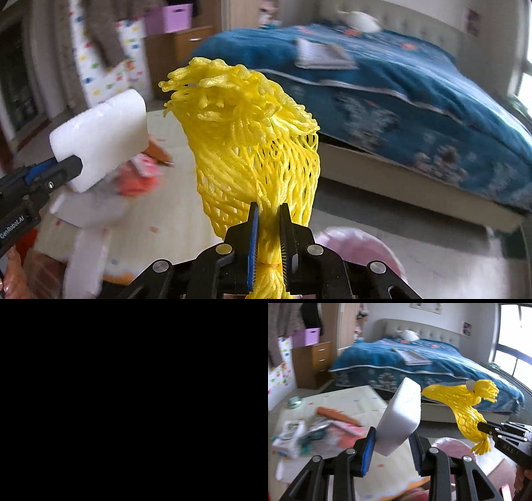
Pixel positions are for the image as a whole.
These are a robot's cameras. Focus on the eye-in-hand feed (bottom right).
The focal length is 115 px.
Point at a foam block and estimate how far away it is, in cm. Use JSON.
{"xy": [401, 414], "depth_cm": 9.2}
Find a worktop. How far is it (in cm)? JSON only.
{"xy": [354, 403], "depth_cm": 41.5}
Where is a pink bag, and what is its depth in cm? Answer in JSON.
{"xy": [452, 444], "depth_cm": 49.6}
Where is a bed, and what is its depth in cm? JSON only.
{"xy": [429, 363], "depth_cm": 56.9}
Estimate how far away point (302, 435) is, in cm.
20.9
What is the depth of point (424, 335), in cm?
203.0
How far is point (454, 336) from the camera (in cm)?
198.9
